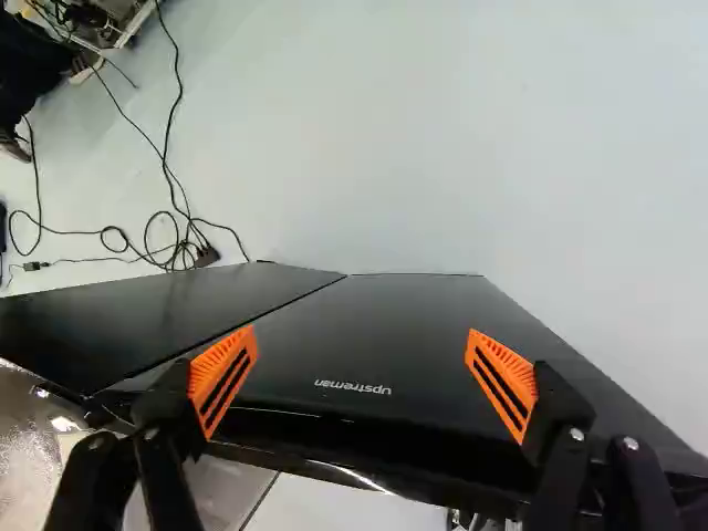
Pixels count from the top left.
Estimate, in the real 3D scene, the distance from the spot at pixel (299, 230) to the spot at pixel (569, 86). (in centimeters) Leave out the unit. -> 96.7
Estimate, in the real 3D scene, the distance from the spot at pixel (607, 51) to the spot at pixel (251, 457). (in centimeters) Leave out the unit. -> 119.9
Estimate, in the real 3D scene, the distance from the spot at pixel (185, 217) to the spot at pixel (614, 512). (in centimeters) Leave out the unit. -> 144.4
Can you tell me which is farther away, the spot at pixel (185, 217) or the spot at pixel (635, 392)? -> spot at pixel (185, 217)
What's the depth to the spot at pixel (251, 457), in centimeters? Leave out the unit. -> 19.2
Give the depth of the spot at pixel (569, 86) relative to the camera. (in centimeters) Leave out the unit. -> 74.8
